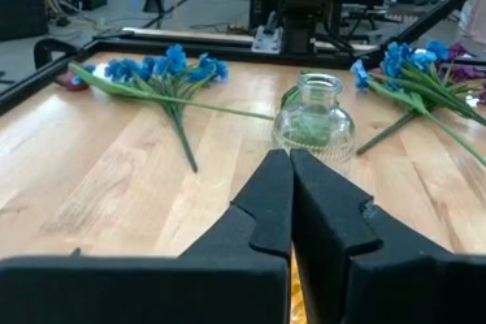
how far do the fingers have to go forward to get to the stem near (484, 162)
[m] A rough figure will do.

About 0.30 meters

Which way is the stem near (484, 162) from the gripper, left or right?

Right

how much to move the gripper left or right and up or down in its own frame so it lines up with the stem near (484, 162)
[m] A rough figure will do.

Right by 0.24 meters; down by 0.16 meters

